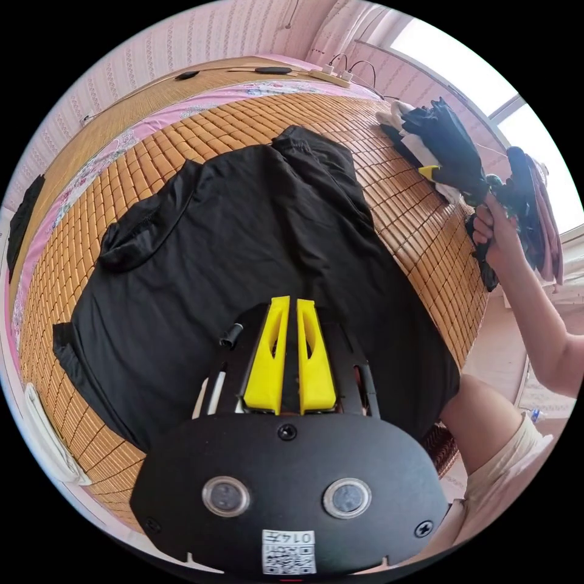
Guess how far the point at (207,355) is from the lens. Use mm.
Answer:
Maybe 178 millimetres.
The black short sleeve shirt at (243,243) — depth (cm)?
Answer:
About 20.5 centimetres.
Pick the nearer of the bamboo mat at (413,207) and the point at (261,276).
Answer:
The point at (261,276), it seems.
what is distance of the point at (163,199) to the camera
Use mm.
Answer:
I'd say 180 millimetres.
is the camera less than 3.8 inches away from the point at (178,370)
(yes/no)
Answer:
No.
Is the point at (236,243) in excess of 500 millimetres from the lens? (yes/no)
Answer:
No.
